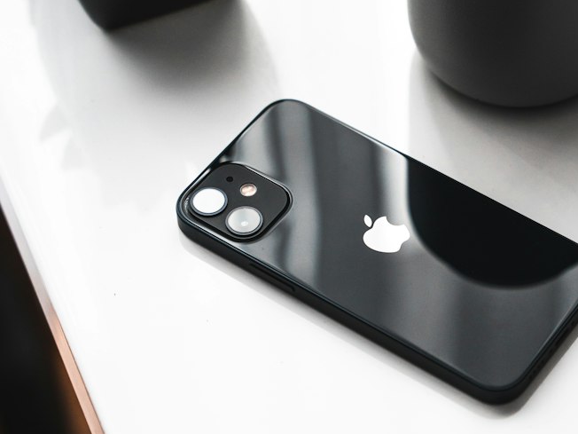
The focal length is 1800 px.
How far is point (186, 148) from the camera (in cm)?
56.2
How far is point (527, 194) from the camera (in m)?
0.55
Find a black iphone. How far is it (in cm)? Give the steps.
Pixel: (394, 249)
Endpoints: (214, 163), (566, 333)
Apparent span = √((566 - 214)² + (333 - 163)²) = 391 px
Actual span ≈ 11.4 cm
Distance from the camera = focal length × actual span / apparent span = 1800 × 11.4 / 391 = 52.5 cm
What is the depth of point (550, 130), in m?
0.57
